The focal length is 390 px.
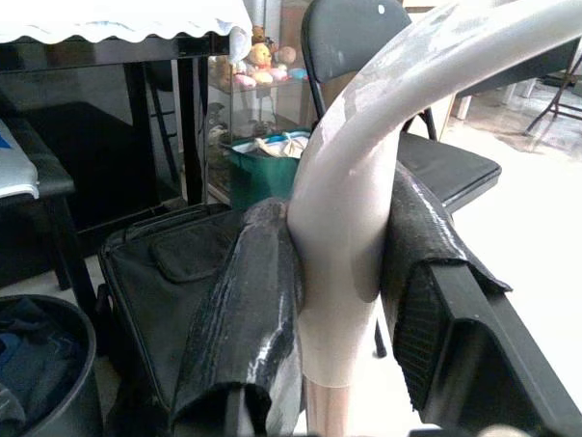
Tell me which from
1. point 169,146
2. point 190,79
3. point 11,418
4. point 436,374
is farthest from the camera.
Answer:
point 169,146

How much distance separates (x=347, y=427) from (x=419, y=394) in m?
0.066

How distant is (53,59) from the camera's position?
56.4cm

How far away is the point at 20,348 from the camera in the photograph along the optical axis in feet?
1.842

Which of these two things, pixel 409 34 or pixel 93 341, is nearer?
pixel 409 34

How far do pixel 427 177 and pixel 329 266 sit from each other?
83.6cm

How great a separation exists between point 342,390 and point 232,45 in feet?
2.451

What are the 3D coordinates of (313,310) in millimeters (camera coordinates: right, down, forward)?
(5, 21, 88)

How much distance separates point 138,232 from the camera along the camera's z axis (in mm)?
871

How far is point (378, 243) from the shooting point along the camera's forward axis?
2.99 inches

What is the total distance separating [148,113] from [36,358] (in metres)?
0.655

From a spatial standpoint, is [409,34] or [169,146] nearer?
[409,34]

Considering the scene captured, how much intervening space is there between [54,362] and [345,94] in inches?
25.58

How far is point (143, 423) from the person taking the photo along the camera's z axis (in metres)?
0.704

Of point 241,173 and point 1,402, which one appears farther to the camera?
point 241,173

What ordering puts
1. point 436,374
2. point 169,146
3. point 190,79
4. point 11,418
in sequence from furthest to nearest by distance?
point 169,146 > point 190,79 > point 11,418 > point 436,374

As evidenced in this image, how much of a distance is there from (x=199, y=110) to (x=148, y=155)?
0.277 meters

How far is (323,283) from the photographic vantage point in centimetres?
8.0

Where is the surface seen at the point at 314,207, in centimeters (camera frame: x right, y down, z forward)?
(0.4, -0.2, 7.0)

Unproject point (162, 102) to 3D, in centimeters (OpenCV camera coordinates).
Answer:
(-33.7, -30.4, 101.5)

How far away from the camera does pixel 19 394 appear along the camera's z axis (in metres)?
0.511

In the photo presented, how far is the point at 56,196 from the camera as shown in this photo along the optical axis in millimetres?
601

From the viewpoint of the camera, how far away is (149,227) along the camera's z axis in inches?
34.91
